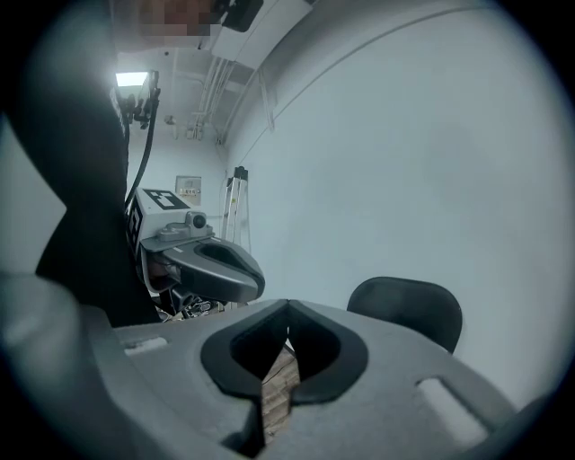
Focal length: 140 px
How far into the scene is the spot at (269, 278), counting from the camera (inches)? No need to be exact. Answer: 48
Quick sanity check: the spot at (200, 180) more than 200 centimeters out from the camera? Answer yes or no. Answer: Yes.
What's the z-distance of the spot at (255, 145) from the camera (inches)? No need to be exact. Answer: 55
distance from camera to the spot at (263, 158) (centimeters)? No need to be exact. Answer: 124
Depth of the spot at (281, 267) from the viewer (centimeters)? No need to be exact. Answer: 104
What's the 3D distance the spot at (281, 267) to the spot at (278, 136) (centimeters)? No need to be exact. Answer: 112
